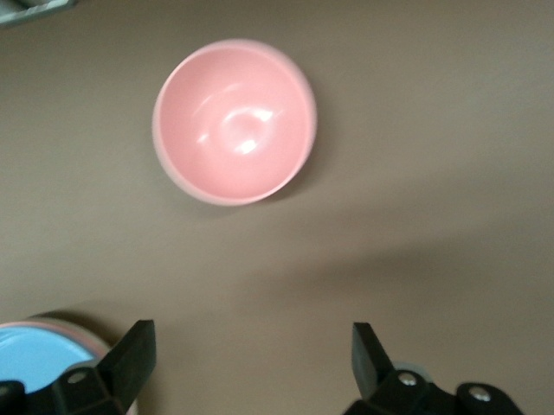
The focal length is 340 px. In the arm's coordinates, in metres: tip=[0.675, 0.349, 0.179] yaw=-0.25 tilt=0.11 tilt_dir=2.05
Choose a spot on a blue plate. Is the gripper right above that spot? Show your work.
Blue plate: pixel (35, 360)
Going straight down, the gripper lands at: (279, 260)
Gap right in the picture ≈ -0.258 m
Gap up in the picture ≈ -0.104 m
Picture right, in the arm's axes = (cos(yaw), sin(yaw)) = (cos(-0.25), sin(-0.25)) = (0.969, -0.247)
Picture up, in the arm's axes = (-sin(yaw), cos(yaw)) = (0.247, 0.969)
Move = gap right · picture right + gap up · picture up = -0.258 · (0.969, -0.247) + (-0.104) · (0.247, 0.969) = (-0.276, -0.037) m
Target = tip + move = (0.675, 0.349) + (-0.276, -0.037) = (0.399, 0.312) m
Length of the move = √((-0.276)² + (-0.037)²) = 0.278 m
Lined up (within 0.02 m)? 0.278 ≥ 0.02, so no
